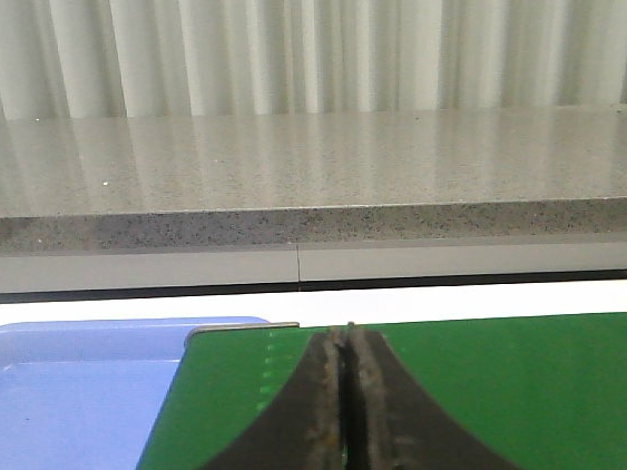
To get the blue tray at (62, 412) straight ahead of the gripper, up or down in its camera view? Reply in plain English.
Shift down, then it points at the blue tray at (62, 412).
Relative to the hand, does the blue tray at (62, 412) fall on the left or right? Reply in plain English.
I'd say left.
State whether the belt at (486, 390) appears left or right of the gripper. Reply in plain English.
My answer: right.
Approach-axis distance from fingertips to the belt at (486, 390), please. Give it in inches. Reply in plain English.
6.4 inches ahead.
Is the gripper going to be short of the blue tray at (62, 412) even after moving 18 inches in the direction it points? (yes/no)
no
